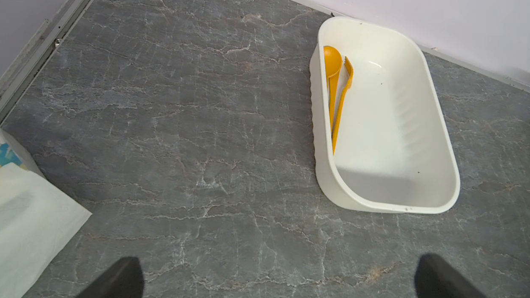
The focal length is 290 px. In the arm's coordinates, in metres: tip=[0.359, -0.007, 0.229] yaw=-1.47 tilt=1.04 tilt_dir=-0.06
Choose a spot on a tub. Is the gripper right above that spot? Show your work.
Tub: pixel (434, 132)
Where the gripper would land: (207, 293)
Error right in the image ≈ 0.260 m
Error up in the image ≈ 0.164 m
Image right, in the arm's axes = (cos(yaw), sin(yaw)) = (cos(-1.47), sin(-1.47)) = (0.101, -0.995)
Image up, in the arm's axes = (-sin(yaw), cos(yaw)) = (0.995, 0.101)
Move = error right × image right + error up × image up = 0.260 × (0.101, -0.995) + 0.164 × (0.995, 0.101) = (0.189, -0.242) m
Goal = tip + move = (0.359, -0.007) + (0.189, -0.242) = (0.548, -0.249) m
Distance to move = √(0.189² + (-0.242)²) = 0.307 m
Lined up (within 0.02 m)? 0.307 ≥ 0.02, so no
